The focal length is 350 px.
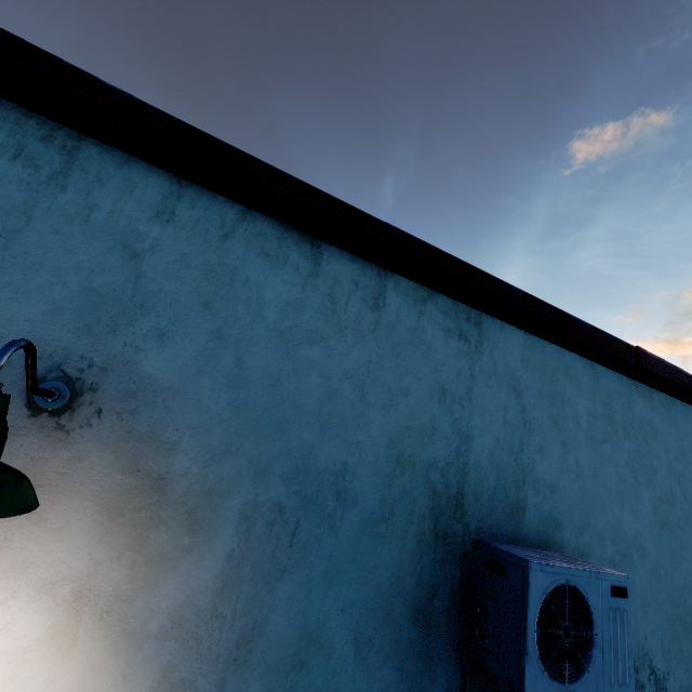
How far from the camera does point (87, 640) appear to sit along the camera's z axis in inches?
51.0

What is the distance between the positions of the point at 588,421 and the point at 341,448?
6.88ft

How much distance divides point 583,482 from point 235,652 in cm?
247

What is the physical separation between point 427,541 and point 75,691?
63.0 inches

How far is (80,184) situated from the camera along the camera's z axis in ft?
5.29

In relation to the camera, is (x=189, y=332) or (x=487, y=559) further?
(x=487, y=559)

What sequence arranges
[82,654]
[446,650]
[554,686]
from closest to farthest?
1. [82,654]
2. [554,686]
3. [446,650]

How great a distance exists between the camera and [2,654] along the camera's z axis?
3.95ft

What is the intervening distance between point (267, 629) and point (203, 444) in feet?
2.83

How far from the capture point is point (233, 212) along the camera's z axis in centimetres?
188

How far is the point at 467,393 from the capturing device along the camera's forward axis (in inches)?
89.5

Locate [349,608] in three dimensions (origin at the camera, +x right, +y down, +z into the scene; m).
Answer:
(0.02, 1.28, 1.70)

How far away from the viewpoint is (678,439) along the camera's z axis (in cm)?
314

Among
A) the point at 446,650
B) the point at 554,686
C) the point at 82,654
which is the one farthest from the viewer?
the point at 446,650

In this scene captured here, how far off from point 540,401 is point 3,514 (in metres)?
2.81

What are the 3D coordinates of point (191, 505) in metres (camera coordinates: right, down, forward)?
(-0.68, 0.70, 1.52)

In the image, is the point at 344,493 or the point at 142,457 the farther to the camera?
the point at 344,493

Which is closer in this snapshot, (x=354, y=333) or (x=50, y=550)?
(x=50, y=550)

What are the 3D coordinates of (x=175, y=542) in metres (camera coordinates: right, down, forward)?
(-0.72, 0.83, 1.47)

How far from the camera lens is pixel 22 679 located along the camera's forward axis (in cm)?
121

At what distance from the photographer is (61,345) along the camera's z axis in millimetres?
1454

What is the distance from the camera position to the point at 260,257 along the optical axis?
1.89 metres

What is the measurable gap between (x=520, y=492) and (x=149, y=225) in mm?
2687
